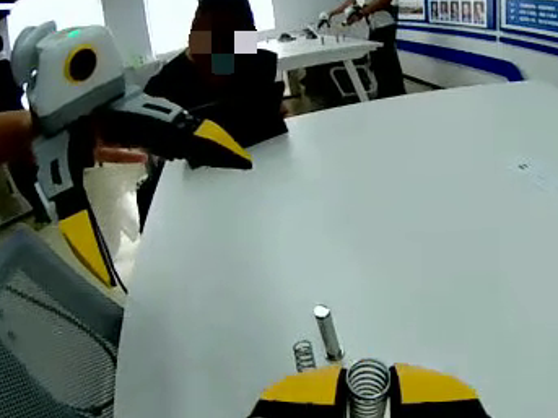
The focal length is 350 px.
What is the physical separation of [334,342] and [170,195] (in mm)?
449

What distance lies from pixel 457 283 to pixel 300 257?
17.4 cm

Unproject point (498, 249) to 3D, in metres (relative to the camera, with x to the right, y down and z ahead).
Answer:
(0.231, 0.046, 0.310)

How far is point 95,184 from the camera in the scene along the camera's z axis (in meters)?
3.219

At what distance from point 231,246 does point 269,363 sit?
0.185m

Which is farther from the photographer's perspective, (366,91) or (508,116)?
(366,91)

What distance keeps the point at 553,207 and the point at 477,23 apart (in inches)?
118.04

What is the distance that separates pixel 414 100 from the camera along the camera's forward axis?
2.625 ft

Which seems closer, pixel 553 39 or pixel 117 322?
pixel 117 322

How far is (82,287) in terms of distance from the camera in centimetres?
34.4

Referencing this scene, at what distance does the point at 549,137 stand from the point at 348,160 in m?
0.407

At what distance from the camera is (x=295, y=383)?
0.298ft

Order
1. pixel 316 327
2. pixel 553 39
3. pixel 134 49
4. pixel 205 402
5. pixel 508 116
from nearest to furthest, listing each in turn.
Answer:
pixel 205 402, pixel 316 327, pixel 508 116, pixel 553 39, pixel 134 49

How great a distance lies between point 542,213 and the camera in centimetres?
33.5

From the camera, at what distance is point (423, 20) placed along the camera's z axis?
3.251 m

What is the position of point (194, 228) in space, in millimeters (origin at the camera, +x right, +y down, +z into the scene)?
(-125, 28, 491)

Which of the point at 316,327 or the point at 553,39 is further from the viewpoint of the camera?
the point at 553,39

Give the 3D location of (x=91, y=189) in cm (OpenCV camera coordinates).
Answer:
(-194.1, -18.4, 313.4)

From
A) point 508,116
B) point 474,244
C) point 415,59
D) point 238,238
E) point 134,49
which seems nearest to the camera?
point 474,244

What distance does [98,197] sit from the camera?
2.887 m

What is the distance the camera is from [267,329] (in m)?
0.306

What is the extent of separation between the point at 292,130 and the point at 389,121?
217 mm

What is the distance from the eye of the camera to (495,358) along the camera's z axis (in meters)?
0.213
